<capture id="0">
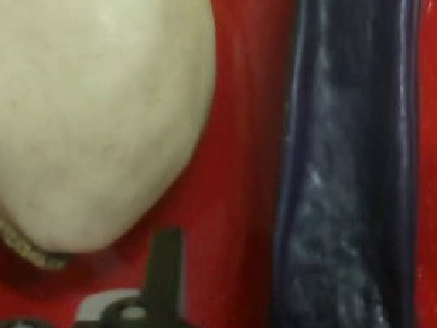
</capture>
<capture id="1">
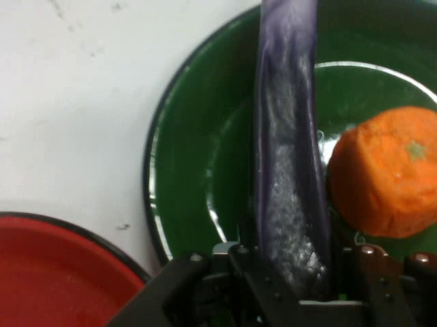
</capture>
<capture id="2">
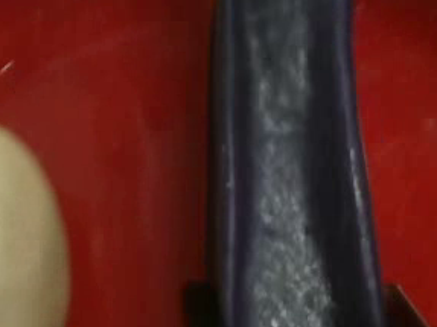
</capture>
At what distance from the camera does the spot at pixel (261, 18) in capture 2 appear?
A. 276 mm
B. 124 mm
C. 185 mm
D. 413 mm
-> C.
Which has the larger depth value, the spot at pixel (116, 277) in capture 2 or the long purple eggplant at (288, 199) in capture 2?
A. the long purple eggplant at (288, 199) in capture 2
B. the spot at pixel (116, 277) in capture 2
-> B.
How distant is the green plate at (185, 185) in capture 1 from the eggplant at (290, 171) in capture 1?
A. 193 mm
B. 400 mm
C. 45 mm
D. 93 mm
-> D.
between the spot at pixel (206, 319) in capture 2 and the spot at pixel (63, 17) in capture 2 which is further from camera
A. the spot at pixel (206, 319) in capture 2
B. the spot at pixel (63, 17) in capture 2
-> B.
